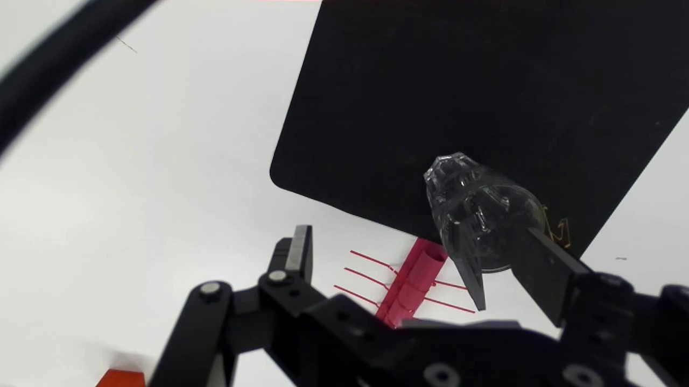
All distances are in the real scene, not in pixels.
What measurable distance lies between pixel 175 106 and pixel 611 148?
0.450 meters

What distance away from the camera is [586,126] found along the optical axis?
0.373 m

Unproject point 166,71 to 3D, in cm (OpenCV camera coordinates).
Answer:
(-17.0, -12.0, 36.3)

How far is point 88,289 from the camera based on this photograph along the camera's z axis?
0.460 meters

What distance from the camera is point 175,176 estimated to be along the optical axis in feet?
1.320

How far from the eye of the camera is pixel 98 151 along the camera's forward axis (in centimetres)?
39.4

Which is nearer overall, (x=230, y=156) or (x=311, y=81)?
(x=311, y=81)

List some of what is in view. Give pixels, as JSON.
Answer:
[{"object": "cable", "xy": [65, 57]}]

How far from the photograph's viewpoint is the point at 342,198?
1.336 ft

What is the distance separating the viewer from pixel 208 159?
39.5 cm

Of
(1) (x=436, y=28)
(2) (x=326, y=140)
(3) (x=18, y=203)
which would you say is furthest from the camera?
(3) (x=18, y=203)

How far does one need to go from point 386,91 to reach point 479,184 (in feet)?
0.462

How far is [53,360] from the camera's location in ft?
1.656

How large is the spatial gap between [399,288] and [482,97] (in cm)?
23.5

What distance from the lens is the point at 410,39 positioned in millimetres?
346

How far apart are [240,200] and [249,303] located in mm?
312

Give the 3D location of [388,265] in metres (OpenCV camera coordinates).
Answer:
(0.059, 0.086, 0.439)

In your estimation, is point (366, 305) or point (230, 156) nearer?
point (230, 156)
